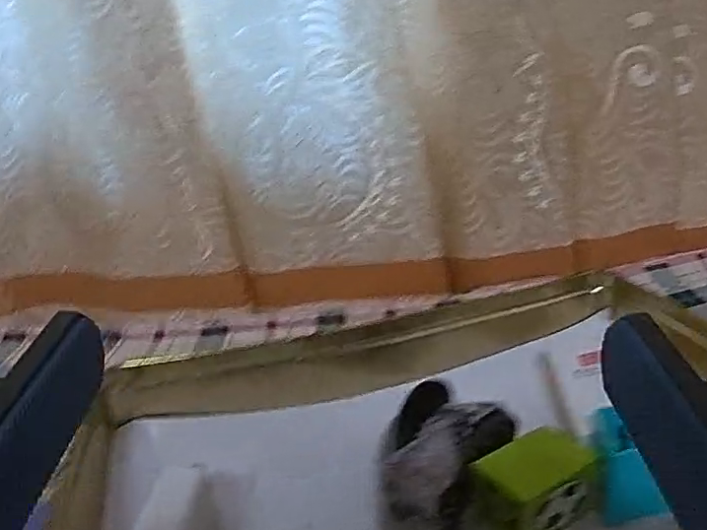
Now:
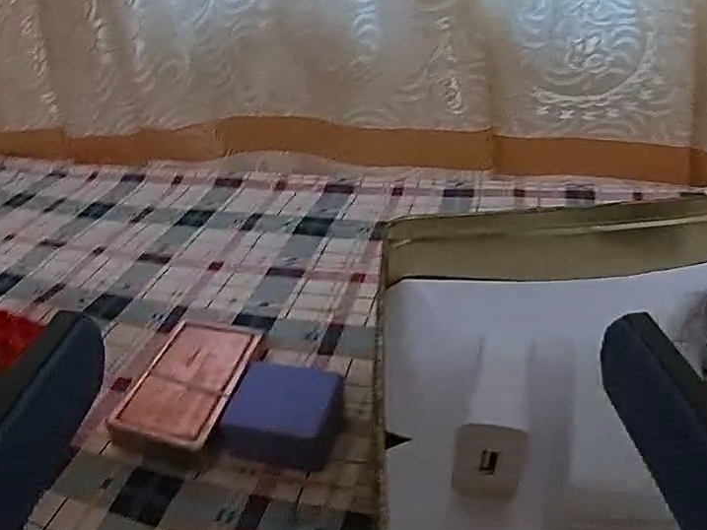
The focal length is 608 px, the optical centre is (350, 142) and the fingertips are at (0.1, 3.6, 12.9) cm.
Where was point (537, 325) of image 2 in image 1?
[253, 451]
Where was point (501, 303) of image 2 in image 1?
[219, 435]
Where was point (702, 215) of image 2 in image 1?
[440, 325]
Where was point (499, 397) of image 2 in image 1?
[162, 521]
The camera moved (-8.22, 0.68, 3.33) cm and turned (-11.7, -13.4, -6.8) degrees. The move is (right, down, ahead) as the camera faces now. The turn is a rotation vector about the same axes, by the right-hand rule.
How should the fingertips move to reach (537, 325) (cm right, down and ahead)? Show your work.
Match in image 1: (253, 451)
Lens distortion: too large to triangulate
Estimated depth ≈ 25.9 cm
Right of the camera ≈ 8.6 cm
Down from the camera ≈ 8.4 cm
From the fingertips = (right, down, depth) − fingertips = (8.6, 8.4, 25.9) − (0.1, 3.6, 12.9) = (8.5, 4.8, 13.0) cm
Would the fingertips close on that exact spot? no
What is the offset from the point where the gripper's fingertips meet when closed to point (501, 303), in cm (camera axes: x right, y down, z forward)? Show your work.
Match in image 1: (219, 435)
Lens distortion: too large to triangulate
Estimated depth ≈ 27.3 cm
Right of the camera ≈ 7.1 cm
Down from the camera ≈ 7.6 cm
From the fingertips = (right, down, depth) − fingertips = (7.1, 7.6, 27.3) − (0.1, 3.6, 12.9) = (7.0, 4.0, 14.4) cm
Would the fingertips close on that exact spot? no
